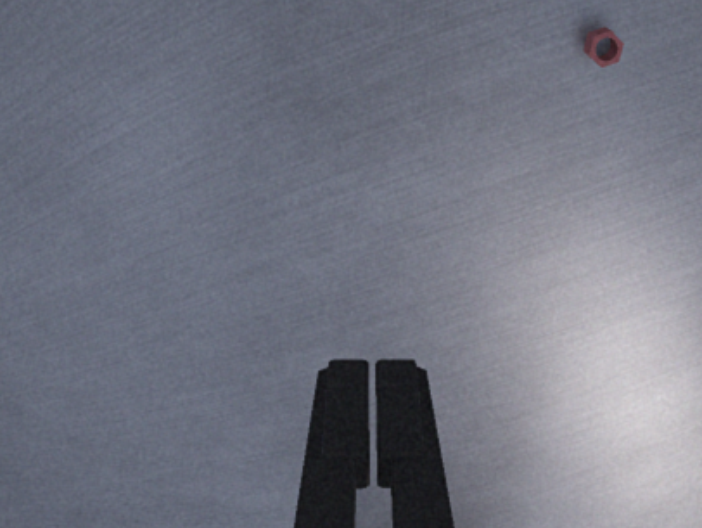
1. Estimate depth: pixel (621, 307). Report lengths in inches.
about 7.5 in
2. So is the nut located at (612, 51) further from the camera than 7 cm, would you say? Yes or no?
yes
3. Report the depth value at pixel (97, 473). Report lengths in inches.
about 11.1 in
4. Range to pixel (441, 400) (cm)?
about 22.4 cm
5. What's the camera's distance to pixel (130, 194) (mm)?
about 166 mm
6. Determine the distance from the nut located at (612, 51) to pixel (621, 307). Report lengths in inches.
about 4.0 in
